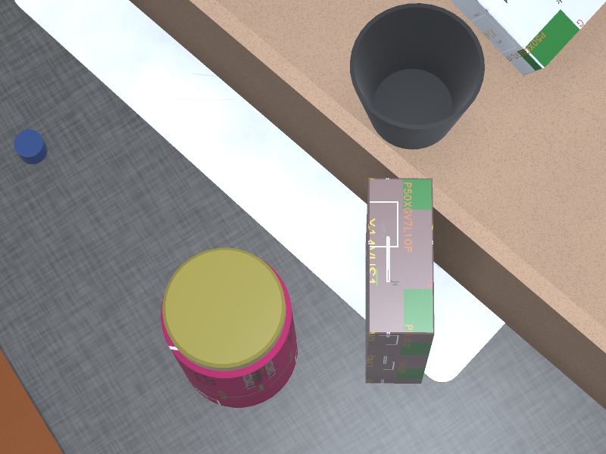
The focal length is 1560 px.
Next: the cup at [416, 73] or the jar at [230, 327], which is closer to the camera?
jar
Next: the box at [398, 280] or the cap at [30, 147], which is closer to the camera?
box
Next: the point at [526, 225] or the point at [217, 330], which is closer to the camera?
point at [217, 330]
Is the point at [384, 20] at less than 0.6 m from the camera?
No
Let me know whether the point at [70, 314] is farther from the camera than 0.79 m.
Yes
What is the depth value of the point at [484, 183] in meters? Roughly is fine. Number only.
1.11
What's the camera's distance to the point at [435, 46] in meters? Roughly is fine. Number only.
1.09
